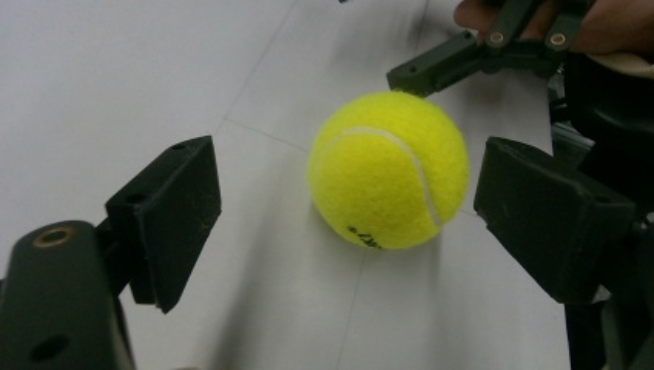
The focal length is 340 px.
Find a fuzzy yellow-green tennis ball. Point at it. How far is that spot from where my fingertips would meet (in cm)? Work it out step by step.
Where the fingertips would meet: pixel (341, 170), depth ≈ 10.8 cm
Fuzzy yellow-green tennis ball: pixel (387, 174), depth ≈ 11.5 cm
Forward = object depth − fingertip depth = 11.5 − 10.8 = 0.7 cm
Right of the fingertips ≈ 1.6 cm
Down from the fingertips ≈ 0.1 cm
Straight-line distance = √(forward² + right² + down²) = √(0.7² + 1.6² + 0.1²) = 1.7 cm
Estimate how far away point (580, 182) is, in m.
0.074
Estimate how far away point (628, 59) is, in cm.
22.3
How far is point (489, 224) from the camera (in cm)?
9.9
